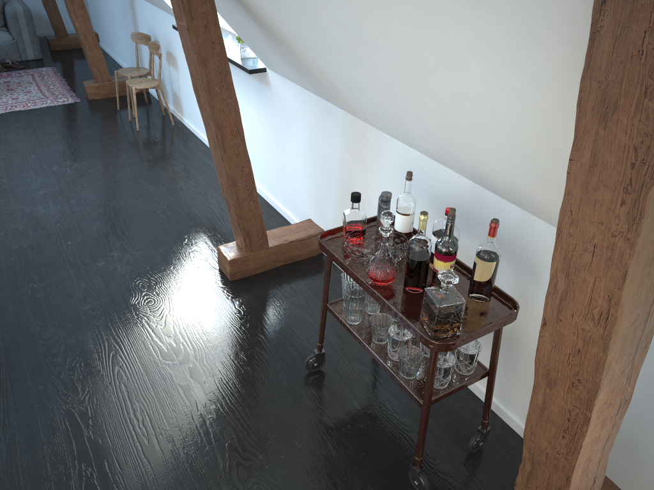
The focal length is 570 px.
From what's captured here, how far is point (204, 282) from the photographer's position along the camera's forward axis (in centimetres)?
320

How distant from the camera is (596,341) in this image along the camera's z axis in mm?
1058

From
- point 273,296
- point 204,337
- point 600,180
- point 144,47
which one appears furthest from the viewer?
point 144,47

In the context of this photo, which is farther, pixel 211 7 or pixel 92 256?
pixel 92 256

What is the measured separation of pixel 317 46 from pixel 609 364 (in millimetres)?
1633

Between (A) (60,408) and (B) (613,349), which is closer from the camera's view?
(B) (613,349)

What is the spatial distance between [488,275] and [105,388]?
1732 millimetres

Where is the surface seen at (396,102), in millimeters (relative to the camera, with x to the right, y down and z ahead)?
(253, -521, 2068)

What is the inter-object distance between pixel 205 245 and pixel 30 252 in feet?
3.41

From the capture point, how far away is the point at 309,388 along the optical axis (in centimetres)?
254

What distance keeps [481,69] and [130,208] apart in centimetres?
310

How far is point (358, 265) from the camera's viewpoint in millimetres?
2128

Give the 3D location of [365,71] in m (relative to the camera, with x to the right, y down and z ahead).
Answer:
(0.14, -0.62, 2.03)

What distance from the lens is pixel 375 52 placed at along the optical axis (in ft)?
5.85

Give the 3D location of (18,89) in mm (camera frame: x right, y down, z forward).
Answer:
(-3254, -1642, 5981)

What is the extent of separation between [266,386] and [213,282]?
33.6 inches

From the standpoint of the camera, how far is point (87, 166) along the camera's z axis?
175 inches

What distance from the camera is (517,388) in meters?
2.30

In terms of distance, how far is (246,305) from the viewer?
3.04 metres

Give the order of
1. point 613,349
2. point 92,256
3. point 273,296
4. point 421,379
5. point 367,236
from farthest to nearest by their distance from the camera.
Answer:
point 92,256 → point 273,296 → point 367,236 → point 421,379 → point 613,349

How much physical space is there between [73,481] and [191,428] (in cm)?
46

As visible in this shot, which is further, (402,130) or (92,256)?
(92,256)

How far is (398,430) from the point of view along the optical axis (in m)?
2.36
